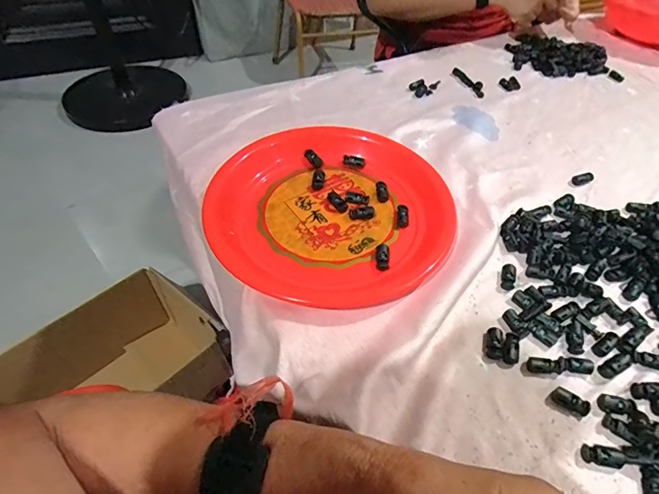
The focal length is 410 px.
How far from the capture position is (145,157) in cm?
122.9

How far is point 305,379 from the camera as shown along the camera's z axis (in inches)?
13.31

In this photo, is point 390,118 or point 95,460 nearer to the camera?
point 95,460

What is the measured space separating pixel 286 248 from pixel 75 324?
583 mm

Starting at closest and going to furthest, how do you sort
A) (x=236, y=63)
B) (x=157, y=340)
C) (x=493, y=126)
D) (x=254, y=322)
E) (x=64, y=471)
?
(x=64, y=471) → (x=254, y=322) → (x=493, y=126) → (x=157, y=340) → (x=236, y=63)

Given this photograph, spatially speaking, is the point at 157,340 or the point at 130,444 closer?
the point at 130,444

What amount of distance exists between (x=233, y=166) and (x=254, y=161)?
0.024m

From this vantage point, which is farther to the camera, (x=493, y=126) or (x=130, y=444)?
(x=493, y=126)

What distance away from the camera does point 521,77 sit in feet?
2.200

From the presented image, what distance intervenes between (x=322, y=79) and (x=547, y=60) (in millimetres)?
401

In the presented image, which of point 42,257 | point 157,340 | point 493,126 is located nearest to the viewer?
point 493,126

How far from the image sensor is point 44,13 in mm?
1366

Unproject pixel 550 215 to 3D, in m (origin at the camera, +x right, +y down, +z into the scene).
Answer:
(0.253, -0.036, 0.454)

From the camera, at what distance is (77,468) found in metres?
0.255

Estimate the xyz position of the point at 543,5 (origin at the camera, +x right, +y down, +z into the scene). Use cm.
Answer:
(37.9, -42.7, 70.6)

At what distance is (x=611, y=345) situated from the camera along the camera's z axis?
0.347 metres

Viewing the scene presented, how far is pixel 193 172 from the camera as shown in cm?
50.2

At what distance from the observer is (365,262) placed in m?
0.416

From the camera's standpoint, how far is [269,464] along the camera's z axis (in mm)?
227

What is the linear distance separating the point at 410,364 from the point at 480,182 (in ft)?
0.860

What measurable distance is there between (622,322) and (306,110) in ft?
1.539

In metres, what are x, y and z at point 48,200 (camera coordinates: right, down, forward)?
(-0.753, -0.124, 1.162)

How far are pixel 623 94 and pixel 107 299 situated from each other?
976 mm
